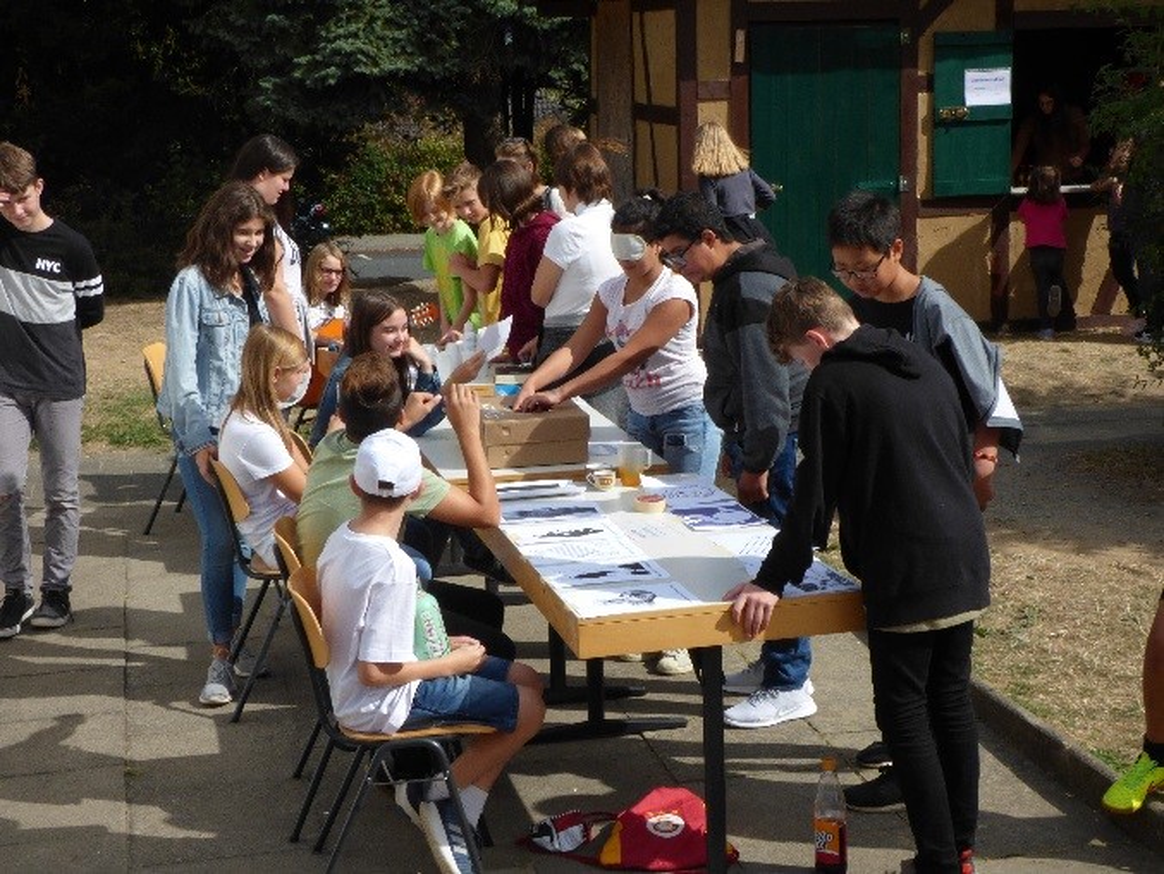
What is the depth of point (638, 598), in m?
4.684
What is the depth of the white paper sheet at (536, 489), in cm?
587.1
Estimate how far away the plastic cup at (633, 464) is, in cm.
594.5
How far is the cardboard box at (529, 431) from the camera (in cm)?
617.6
